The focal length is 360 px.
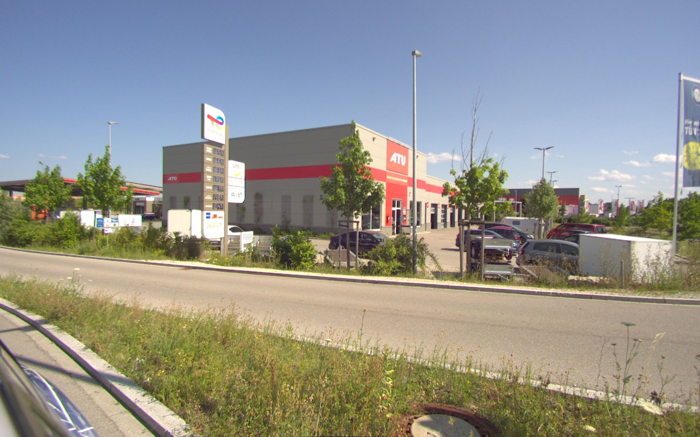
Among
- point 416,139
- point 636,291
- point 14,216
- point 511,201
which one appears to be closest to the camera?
point 636,291

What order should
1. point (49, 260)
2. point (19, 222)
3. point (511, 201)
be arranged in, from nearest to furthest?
point (511, 201), point (49, 260), point (19, 222)

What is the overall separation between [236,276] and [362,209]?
5089mm

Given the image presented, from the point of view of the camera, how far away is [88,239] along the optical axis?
21098 millimetres

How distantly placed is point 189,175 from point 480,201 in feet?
115

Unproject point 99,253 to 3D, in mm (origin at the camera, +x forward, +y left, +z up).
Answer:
(16802, 11333, -1638)

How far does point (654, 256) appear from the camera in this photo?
38.2ft

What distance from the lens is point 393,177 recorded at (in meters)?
35.4

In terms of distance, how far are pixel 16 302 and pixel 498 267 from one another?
45.0 ft

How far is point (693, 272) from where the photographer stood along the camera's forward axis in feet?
30.3

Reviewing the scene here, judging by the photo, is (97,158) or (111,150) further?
(111,150)

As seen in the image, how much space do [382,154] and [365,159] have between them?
2059 cm

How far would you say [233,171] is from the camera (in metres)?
16.5

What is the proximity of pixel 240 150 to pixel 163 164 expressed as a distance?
40.3 feet

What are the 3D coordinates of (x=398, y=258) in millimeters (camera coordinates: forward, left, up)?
(11819, -1740, -1308)

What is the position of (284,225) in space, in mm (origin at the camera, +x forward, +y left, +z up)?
(32151, 5346, -672)

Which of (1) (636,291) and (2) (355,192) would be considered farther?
(2) (355,192)

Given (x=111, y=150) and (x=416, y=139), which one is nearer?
(x=416, y=139)

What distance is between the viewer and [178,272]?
11.5 metres

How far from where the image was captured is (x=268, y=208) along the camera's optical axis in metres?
33.2

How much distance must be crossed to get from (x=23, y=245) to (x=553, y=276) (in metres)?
28.7

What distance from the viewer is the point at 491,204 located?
451 inches

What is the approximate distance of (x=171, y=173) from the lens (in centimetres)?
4060
